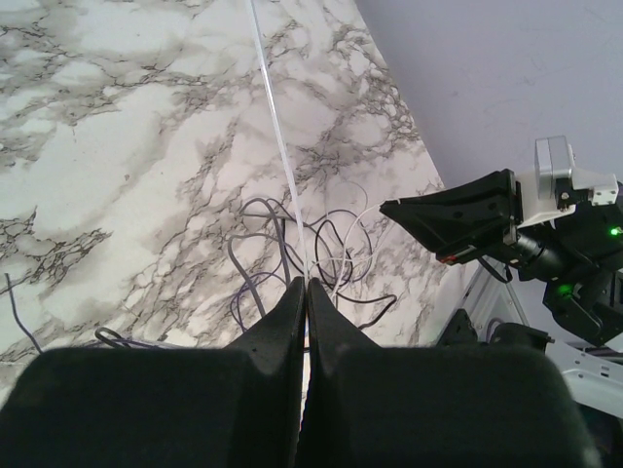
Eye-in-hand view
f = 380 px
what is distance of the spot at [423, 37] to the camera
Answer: 0.699 m
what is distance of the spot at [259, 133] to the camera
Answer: 0.464 m
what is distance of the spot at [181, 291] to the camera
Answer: 0.365 m
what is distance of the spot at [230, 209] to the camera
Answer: 0.418 m
